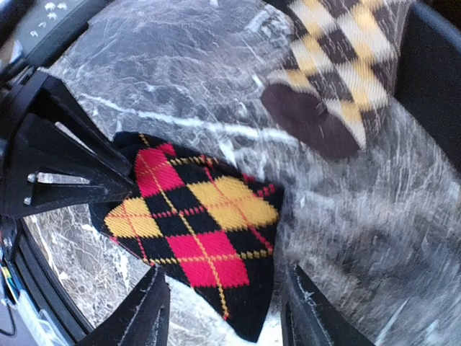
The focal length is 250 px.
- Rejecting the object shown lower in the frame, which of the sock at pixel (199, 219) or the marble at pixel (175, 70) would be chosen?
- The marble
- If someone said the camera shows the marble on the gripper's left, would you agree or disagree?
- Agree
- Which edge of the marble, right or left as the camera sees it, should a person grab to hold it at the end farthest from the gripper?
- Left
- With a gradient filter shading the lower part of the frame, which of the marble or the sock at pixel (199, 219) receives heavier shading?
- The sock
